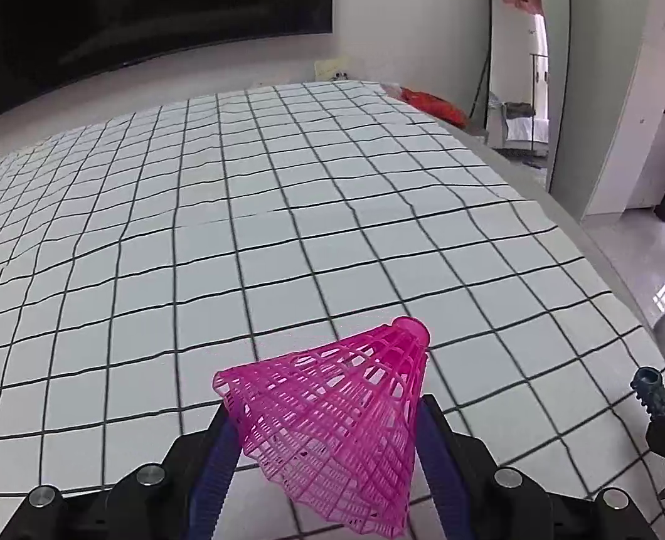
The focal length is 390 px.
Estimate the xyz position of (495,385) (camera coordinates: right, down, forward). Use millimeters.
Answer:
(90, 62, 191)

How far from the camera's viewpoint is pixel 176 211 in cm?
31.1

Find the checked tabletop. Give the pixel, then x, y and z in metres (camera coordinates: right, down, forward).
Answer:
(141, 262), at (-0.143, -0.008, 0.264)

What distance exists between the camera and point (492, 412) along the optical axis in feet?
0.59

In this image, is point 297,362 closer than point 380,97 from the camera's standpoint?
Yes

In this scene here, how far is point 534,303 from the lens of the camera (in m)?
0.23

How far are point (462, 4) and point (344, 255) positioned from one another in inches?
56.79

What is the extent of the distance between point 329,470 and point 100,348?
0.18 m

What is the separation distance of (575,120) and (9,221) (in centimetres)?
187.7

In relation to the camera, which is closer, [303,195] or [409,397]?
[409,397]

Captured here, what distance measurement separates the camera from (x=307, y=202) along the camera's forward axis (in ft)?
1.03

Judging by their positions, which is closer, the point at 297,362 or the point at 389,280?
the point at 297,362

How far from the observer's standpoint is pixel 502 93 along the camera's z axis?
4.278ft

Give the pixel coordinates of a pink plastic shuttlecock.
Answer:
(342,412)

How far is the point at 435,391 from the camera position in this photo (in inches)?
7.48

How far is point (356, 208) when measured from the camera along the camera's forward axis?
1.012 feet

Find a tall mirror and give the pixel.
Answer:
[524, 30]

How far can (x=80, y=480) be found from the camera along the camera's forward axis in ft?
0.47

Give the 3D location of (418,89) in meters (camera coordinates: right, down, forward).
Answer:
(0.340, -0.731, 1.401)

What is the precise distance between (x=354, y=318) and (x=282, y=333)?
0.04 m
